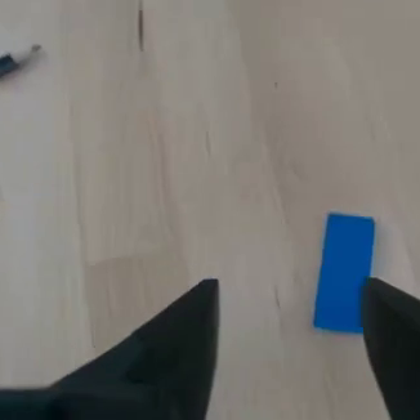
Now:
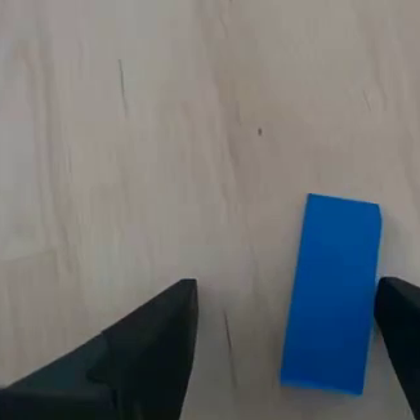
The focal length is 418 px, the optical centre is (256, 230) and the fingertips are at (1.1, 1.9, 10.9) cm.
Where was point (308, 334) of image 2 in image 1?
[328, 301]
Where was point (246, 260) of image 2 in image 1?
[288, 256]
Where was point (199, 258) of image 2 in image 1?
[258, 256]
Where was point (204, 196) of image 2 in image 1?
[261, 214]
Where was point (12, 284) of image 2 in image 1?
[144, 270]
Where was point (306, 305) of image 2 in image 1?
[327, 289]
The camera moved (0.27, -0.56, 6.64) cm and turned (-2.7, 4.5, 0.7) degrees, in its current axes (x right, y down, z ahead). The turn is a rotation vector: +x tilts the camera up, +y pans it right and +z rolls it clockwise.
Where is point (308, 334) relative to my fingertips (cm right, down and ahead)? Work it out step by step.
Same point in image 1: (328, 301)
Lens distortion: small
Without the rotation = (328, 301) rotated by (2.7, -4.5, -0.7) degrees = (295, 280)
Parallax in y = 280 - 334 = -54 px
Pixels from centre = 280 - 230 = 50 px
Depth = (focal length · move down - pixels from centre · move ahead) / parallax = (418 · (-0.56) - 50 · 6.64) / (-54) = (-234.08 - 332) / (-54) = -566.08 / (-54) = 10.5 cm
Right of the camera = (x - centre x) · depth / focal length = (308 - 256) · 10.5 / 418 = 1.3 cm
Down from the camera = (y - centre y) · depth / focal length = (334 - 230) · 10.5 / 418 = 2.6 cm
From the fingertips = (right, down, depth) - fingertips = (1.3, 2.6, 10.5) - (1.1, 1.9, 10.9) = (0.2, 0.7, -0.4) cm
Between the fingers? yes
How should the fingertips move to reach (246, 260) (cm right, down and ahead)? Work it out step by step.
Same point in image 1: (288, 256)
Lens distortion: small
Without the rotation = (288, 256) rotated by (2.7, -4.5, -0.7) degrees = (255, 236)
Parallax in y = 236 - 260 = -24 px
Pixels from centre = 236 - 230 = 6 px
Depth = (focal length · move down - pixels from centre · move ahead) / parallax = (418 · (-0.56) - 6 · 6.64) / (-24) = (-234.08 - 39.84) / (-24) = -273.92 / (-24) = 11.4 cm
Right of the camera = (x - centre x) · depth / focal length = (246 - 256) · 11.4 / 418 = -0.3 cm
Down from the camera = (y - centre y) · depth / focal length = (260 - 230) · 11.4 / 418 = 0.8 cm
From the fingertips = (right, down, depth) - fingertips = (-0.3, 0.8, 11.4) - (1.1, 1.9, 10.9) = (-1.4, -1.1, 0.5) cm
Between the fingers? maybe
